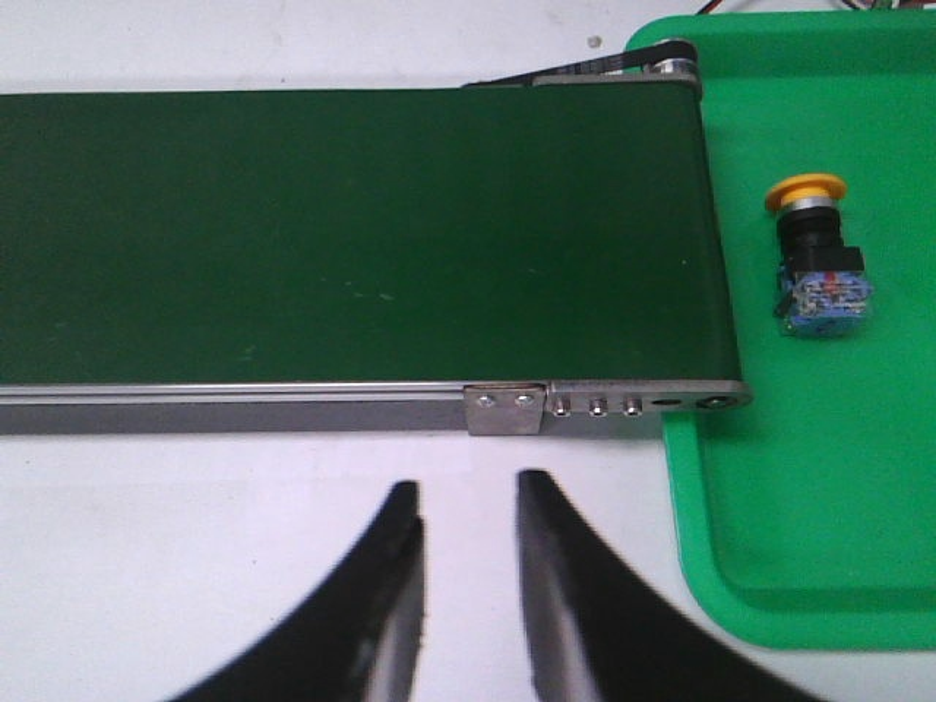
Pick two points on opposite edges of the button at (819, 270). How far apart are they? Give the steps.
Real size ≈ 7.8 cm
Edge pixels: (813, 173), (824, 335)
Size in the image = √((824 − 813)² + (335 − 173)²) = 162 px
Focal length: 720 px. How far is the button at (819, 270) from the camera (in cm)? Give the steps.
Depth = focal length × real size / size in the image = 720 × 7.8 / 162 = 34.7 cm
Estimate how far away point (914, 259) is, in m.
0.373
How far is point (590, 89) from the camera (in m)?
0.336
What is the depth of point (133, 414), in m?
0.310
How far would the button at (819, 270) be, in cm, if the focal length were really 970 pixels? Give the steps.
Depth = focal length × real size / size in the image = 970 × 7.8 / 162 = 46.7 cm
